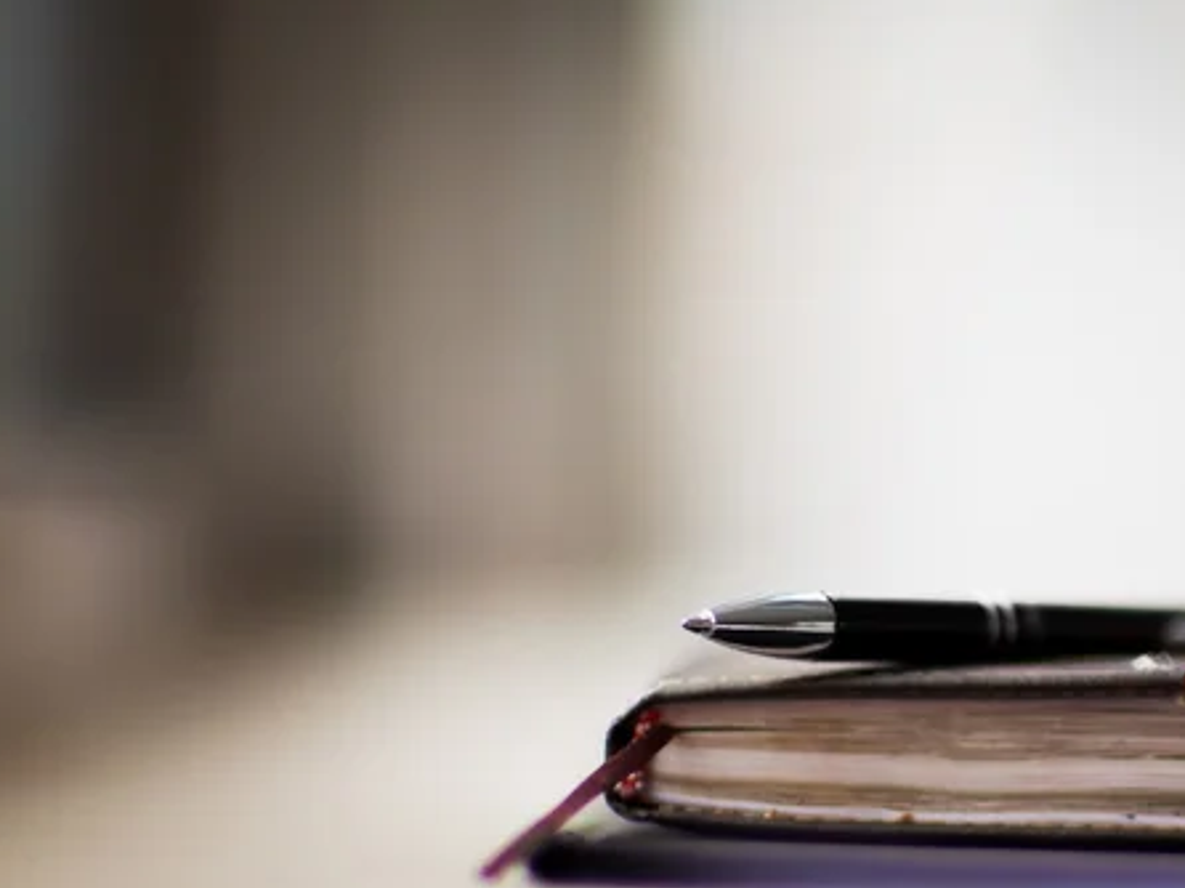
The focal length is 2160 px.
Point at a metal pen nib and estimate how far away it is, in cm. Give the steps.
Pixel: (771, 626)
Endpoints: (684, 626), (835, 623)
Span in pixels = sqrt((835 - 684)^2 + (626 - 623)^2) = 151 px
Real span ≈ 2.1 cm
Distance from the camera = focal length * real span / span in pixels = 2160 * 2.1 / 151 = 30.0 cm
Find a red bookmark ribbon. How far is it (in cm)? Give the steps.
Pixel: (583, 796)
Endpoints: (482, 878), (668, 727)
Span in pixels = sqrt((668 - 482)^2 + (878 - 727)^2) = 240 px
Real span ≈ 3.2 cm
Distance from the camera = focal length * real span / span in pixels = 2160 * 3.2 / 240 = 28.8 cm
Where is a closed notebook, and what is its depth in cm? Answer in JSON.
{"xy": [1021, 756], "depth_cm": 28.7}
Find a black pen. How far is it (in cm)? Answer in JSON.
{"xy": [1018, 631], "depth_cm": 32.9}
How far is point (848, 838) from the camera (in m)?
0.29
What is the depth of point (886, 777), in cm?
28.9
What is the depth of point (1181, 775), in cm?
28.6
